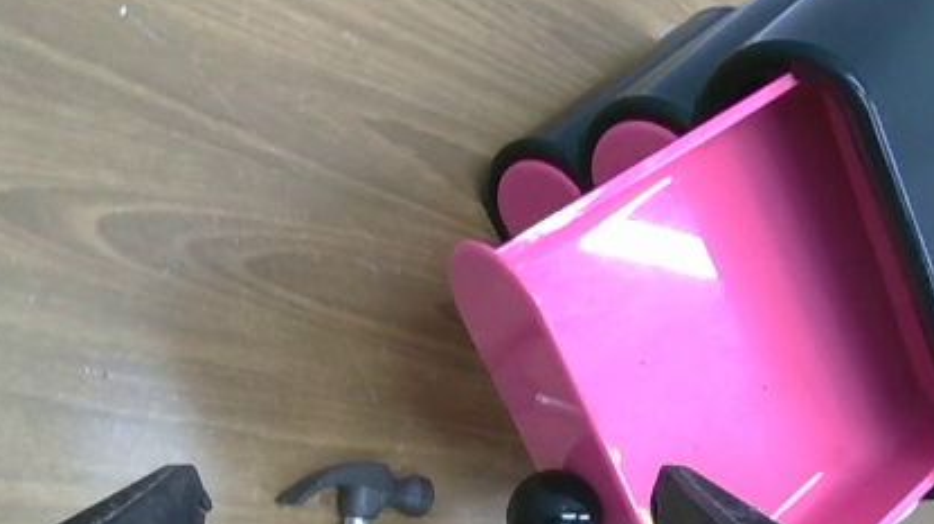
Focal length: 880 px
Tell me how far the end effector's fingertips are from the hammer. Use a full sentence. The Euclidean distance from the gripper fingertips to the hammer is 8 inches.
